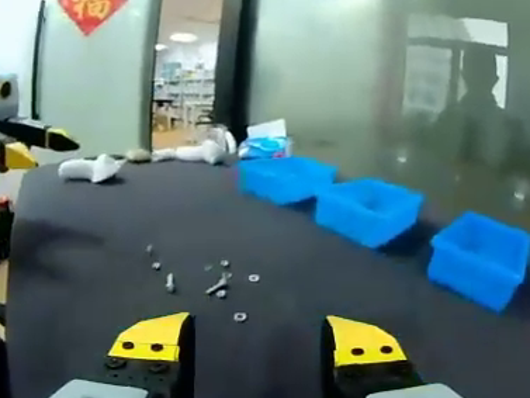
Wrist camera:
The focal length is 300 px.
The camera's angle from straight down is 71°.
